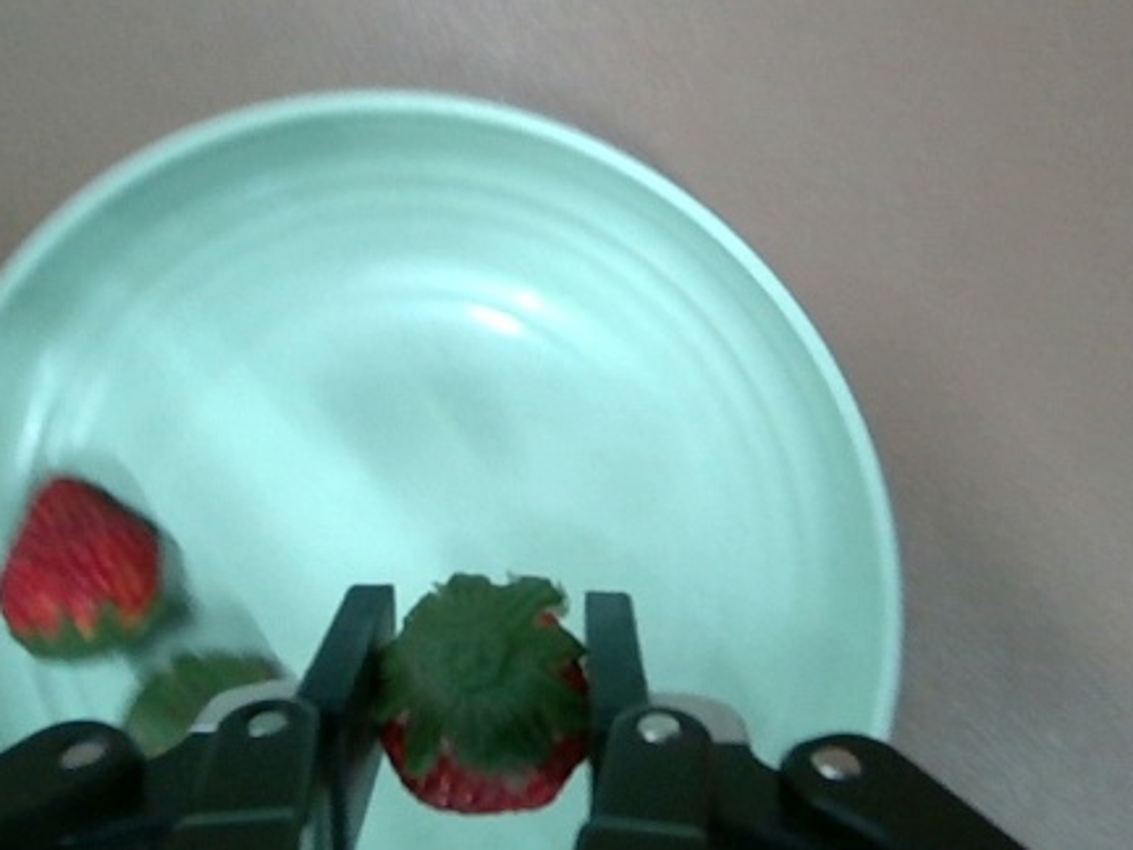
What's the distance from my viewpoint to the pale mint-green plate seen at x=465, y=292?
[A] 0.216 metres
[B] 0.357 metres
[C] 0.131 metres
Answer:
A
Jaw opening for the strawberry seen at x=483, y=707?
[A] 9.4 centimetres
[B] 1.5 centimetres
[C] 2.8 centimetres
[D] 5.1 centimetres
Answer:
C
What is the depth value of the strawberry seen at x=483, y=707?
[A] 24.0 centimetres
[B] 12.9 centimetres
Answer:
B
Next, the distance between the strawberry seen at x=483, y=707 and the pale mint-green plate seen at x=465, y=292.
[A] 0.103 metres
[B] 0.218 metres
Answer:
A
